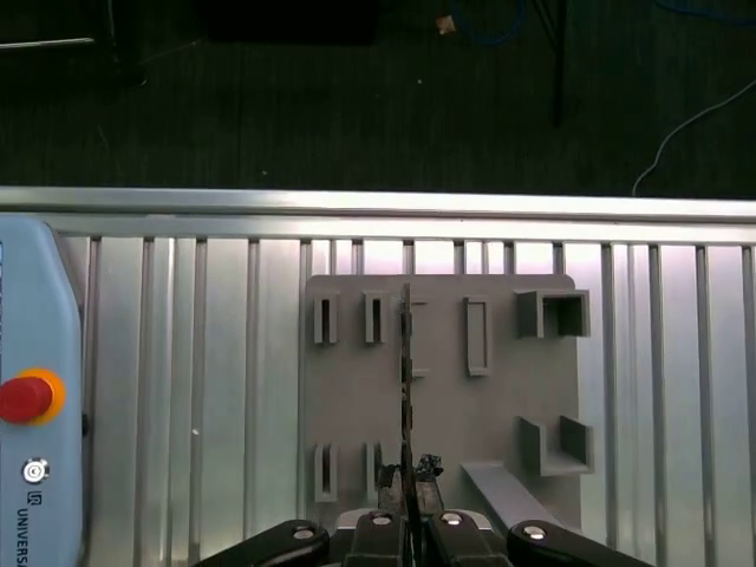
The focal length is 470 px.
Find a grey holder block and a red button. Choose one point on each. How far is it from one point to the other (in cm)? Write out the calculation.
Grey holder block: pixel (571, 457), depth ≈ 33.0 cm
Red button: pixel (25, 396), depth ≈ 29.2 cm
Offset in the image plane ≈ 36.3 cm
Depth offset = 33.0 − 29.2 = 3.8 cm
Total distance = √(offset in the image plane² + depth offset²) = √(36.3² + 3.8²) = 36.5 cm
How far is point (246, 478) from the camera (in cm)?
34.7
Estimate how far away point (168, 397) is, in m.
0.347
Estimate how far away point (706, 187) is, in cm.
125.9
